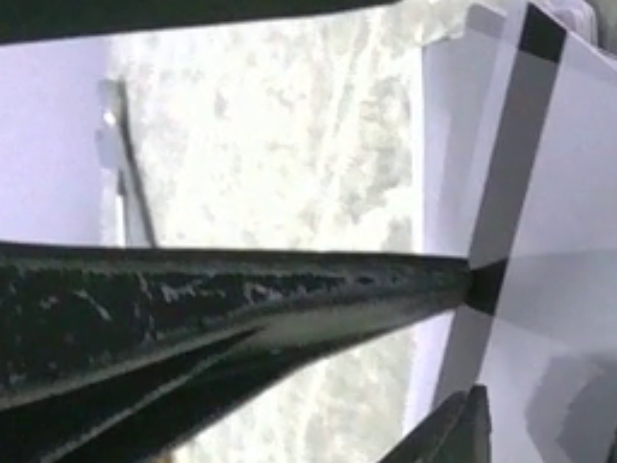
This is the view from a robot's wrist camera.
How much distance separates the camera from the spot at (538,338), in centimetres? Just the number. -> 15.1
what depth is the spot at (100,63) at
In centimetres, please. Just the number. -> 64.8
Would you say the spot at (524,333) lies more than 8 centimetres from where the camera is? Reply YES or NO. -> YES.
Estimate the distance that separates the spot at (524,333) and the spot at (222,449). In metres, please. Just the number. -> 0.254
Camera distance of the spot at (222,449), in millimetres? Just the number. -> 393
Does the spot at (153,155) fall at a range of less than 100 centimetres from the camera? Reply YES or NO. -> YES.
